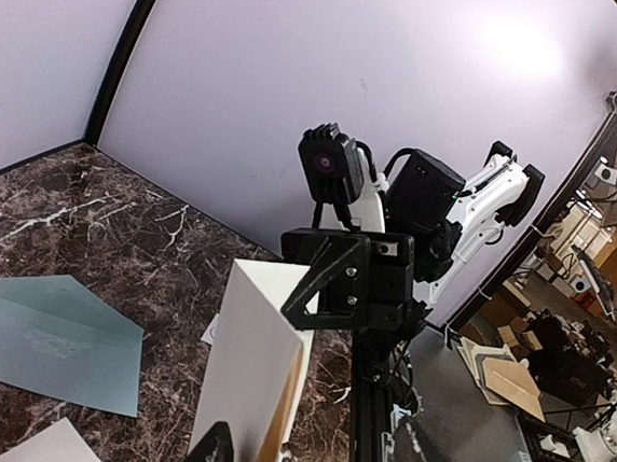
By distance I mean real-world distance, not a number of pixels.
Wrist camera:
**Please give distance of the spot at (306, 135) from the spot at (81, 457). Reply in plain English.**
The actual distance between the spot at (306, 135) and the spot at (81, 457) is close to 0.355 meters.

**Report the depth value at the spot at (602, 57). Reply in plain English.**
Relative to the camera, the spot at (602, 57) sits at a depth of 0.580 meters.

**What is the distance between the camera and the spot at (454, 27)? Reply in plain English.**
The spot at (454, 27) has a depth from the camera of 0.621 meters.

**Which of the spot at (62, 416) or the spot at (306, 135) is the shorter distance from the camera? Reply in plain English.**
Between the spot at (62, 416) and the spot at (306, 135), the one more in the foreground is the spot at (306, 135).

